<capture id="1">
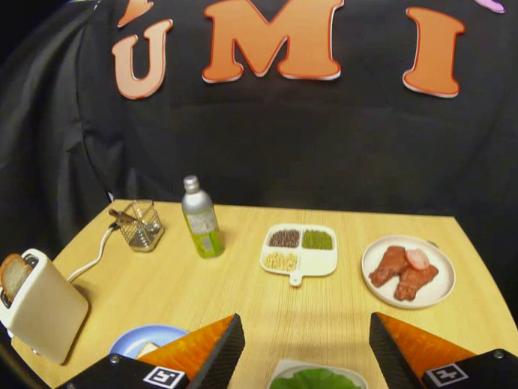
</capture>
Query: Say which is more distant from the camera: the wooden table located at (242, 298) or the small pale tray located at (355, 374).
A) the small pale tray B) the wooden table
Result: B
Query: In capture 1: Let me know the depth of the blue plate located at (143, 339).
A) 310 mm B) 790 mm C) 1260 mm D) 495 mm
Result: A
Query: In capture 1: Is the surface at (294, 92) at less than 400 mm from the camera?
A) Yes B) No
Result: B
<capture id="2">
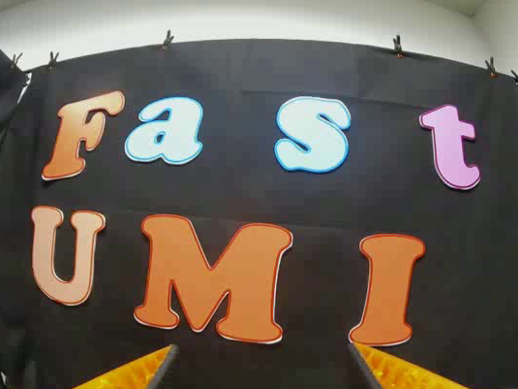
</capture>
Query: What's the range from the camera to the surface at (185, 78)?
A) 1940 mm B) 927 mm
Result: B
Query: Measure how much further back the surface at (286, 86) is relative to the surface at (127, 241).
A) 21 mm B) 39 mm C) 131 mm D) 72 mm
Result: C
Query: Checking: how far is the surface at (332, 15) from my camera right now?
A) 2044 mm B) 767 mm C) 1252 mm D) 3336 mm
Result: A
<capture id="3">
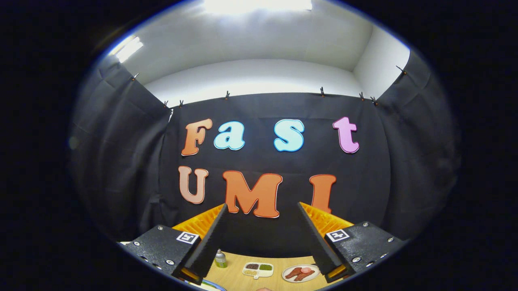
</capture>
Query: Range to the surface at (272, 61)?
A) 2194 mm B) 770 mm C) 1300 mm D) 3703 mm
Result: A
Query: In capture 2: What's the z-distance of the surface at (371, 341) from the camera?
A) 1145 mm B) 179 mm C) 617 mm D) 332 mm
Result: C
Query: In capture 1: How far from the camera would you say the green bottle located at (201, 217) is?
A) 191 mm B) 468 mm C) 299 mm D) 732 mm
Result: B
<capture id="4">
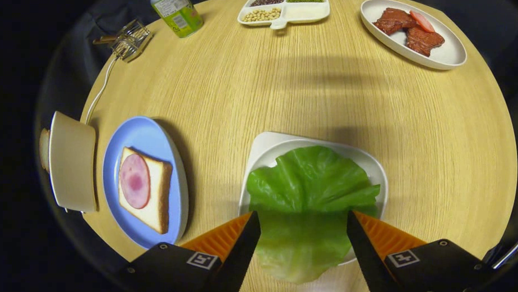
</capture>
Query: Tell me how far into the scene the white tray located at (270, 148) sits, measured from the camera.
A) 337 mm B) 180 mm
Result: B
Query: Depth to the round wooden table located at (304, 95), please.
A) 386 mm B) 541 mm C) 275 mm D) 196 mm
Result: D
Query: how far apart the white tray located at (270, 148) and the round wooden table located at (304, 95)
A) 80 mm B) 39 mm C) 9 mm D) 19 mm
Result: A
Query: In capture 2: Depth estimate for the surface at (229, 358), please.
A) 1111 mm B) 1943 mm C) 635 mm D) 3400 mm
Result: C
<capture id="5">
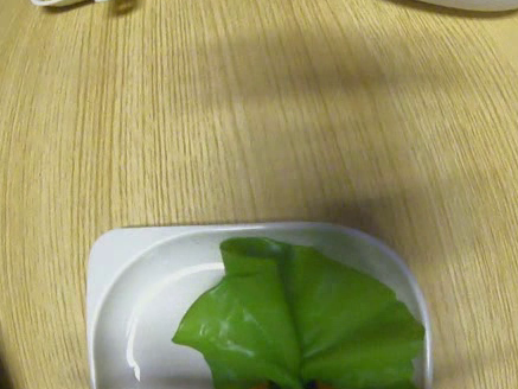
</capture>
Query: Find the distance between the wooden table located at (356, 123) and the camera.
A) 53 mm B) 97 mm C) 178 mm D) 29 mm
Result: C
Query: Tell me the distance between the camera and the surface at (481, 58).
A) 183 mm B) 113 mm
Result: A
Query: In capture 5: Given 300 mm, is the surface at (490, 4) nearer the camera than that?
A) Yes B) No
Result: A
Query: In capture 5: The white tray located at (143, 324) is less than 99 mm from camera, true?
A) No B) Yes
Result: A
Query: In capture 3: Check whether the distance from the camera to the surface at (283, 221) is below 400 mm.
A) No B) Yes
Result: A
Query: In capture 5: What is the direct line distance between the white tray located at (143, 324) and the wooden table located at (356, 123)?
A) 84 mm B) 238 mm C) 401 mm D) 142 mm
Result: D
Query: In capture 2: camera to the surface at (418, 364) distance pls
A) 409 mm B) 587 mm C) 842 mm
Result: B
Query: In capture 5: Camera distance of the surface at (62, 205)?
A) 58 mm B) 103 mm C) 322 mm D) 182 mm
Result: D
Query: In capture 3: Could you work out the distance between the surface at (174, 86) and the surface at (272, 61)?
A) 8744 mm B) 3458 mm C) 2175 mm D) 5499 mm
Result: C
